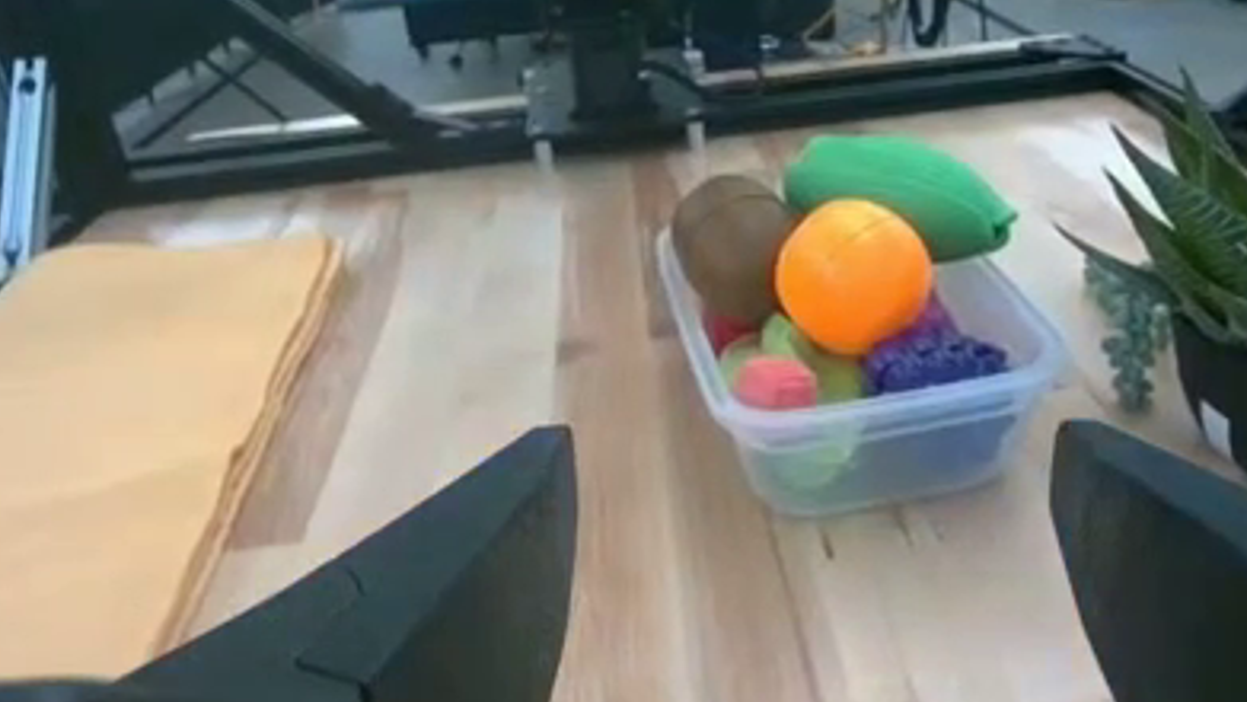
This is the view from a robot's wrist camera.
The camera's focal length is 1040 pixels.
Looking at the picture, what's the actual width of the toy orange at [853, 260]? Reply in plain English. -> About 5.0 centimetres across.
Depth to the toy orange at [853, 260], please. Reply in plain English. -> 34.8 centimetres.
